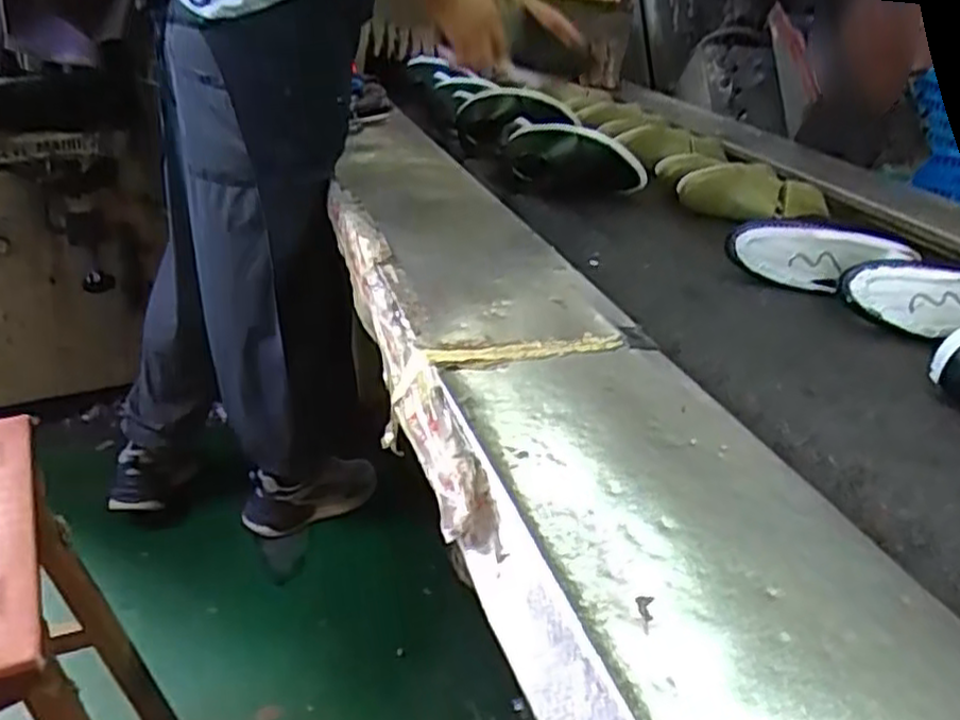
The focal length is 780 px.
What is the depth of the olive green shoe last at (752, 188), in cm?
133.6
